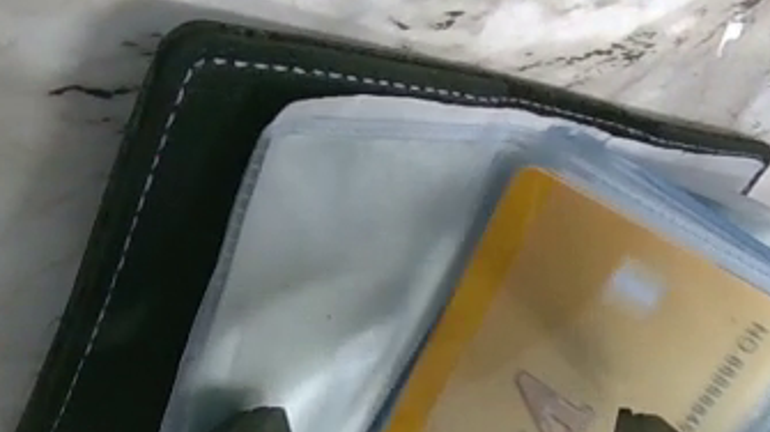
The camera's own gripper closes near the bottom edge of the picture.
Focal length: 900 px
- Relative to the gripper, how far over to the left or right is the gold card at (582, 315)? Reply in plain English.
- Looks like 2.3 centimeters to the right.
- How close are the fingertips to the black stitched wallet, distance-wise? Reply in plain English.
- It measures 6.9 centimeters.
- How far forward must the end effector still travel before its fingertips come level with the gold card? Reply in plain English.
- Roughly 2.2 centimeters ahead of the tips.
